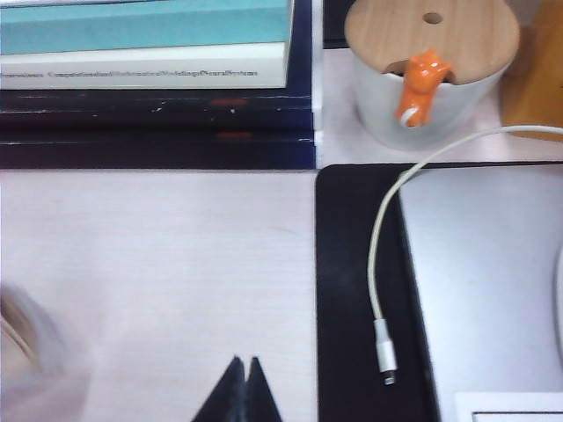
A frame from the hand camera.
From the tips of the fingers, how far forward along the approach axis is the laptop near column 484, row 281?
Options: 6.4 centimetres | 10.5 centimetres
10.5 centimetres
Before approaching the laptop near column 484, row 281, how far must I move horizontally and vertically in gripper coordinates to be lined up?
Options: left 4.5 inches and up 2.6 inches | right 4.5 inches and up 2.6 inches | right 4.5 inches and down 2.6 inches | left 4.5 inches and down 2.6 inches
right 4.5 inches and down 2.6 inches
